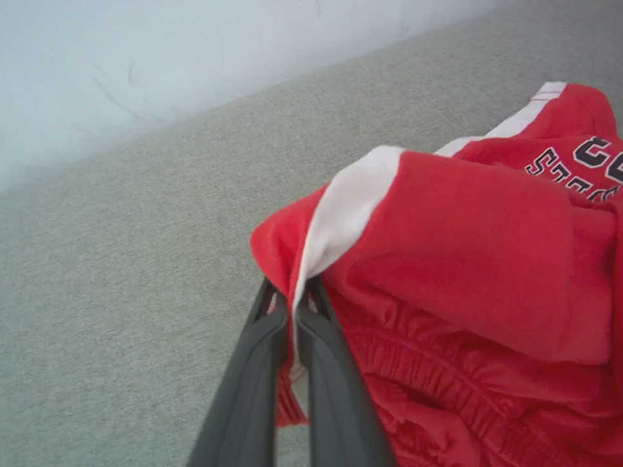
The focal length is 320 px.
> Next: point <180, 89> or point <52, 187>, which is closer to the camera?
point <52, 187>
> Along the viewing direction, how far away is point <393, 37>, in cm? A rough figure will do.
approximately 41cm
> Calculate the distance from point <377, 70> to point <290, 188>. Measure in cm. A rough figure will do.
approximately 17cm
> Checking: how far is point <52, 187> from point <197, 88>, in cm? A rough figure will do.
approximately 20cm
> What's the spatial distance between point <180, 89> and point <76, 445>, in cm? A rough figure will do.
approximately 37cm
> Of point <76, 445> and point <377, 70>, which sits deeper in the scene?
point <377, 70>
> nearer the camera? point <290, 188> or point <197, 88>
point <290, 188>
